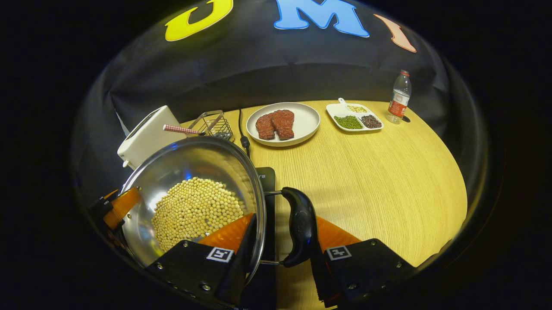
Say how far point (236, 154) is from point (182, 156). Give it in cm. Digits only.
12.0
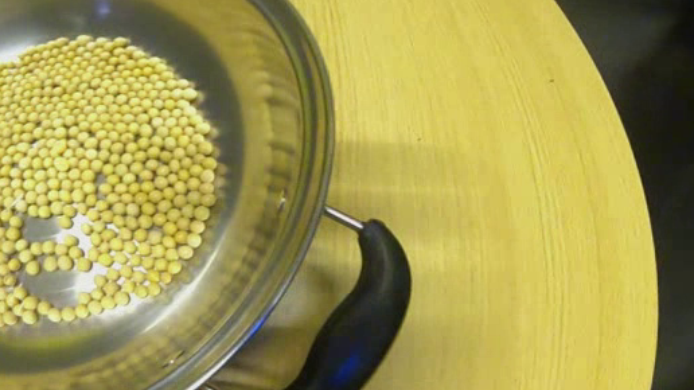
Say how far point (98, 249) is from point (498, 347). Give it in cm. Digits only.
20.2
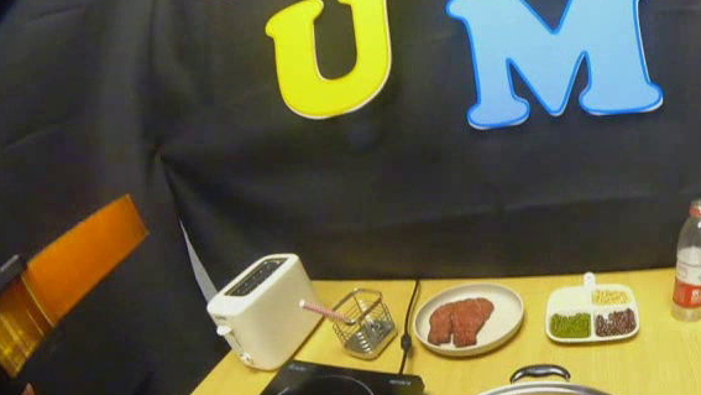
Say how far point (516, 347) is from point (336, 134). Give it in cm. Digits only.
59.1
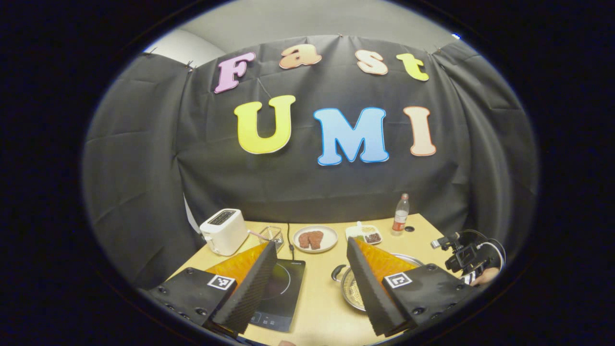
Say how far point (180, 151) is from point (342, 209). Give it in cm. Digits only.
112.3
